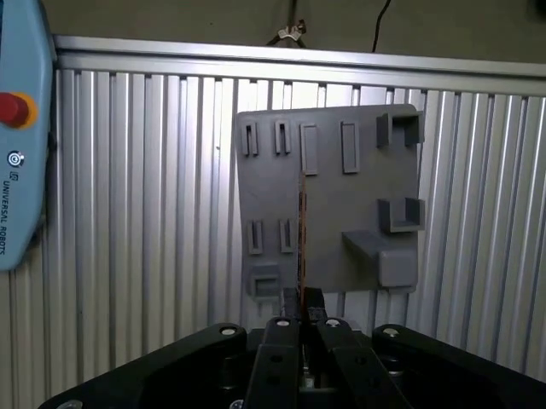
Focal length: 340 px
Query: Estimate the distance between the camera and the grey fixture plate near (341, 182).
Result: Somewhere near 0.387 m.
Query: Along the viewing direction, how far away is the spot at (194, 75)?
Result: 0.381 m or so.
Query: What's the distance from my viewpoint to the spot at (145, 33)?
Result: I'd estimate 1.097 m.
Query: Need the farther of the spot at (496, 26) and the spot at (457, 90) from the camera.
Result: The spot at (496, 26) sits farther back.
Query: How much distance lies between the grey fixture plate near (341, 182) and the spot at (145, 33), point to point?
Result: It's about 1.025 m.
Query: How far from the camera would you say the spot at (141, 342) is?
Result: The spot at (141, 342) sits about 0.407 m away.
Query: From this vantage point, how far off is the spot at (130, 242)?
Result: Roughly 0.397 m.
